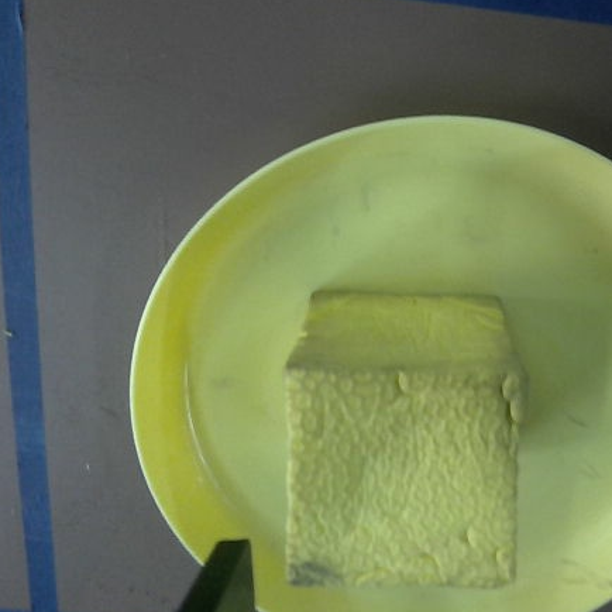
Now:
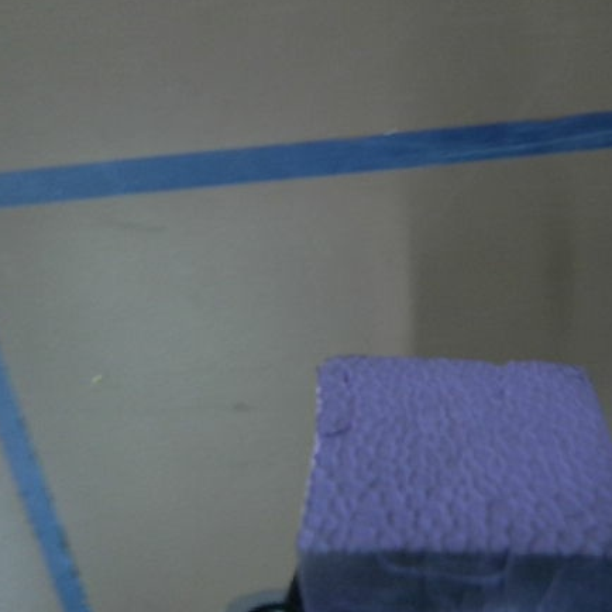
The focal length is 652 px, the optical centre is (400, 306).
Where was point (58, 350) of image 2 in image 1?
out of view
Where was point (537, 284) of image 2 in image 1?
out of view
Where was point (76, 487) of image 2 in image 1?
out of view
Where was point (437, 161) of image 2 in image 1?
out of view
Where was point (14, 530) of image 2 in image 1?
out of view
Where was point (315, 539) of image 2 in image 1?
moved
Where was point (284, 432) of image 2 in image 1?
out of view
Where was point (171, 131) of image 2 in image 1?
out of view
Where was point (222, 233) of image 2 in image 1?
out of view
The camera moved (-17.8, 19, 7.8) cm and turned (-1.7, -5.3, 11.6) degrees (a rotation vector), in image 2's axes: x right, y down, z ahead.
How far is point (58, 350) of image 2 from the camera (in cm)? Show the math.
Same point in image 1: out of view, so can't triangulate
Depth by eye ≈ 20.9 cm
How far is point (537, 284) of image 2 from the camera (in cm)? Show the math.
Same point in image 1: out of view, so can't triangulate
Depth by eye ≈ 20.1 cm
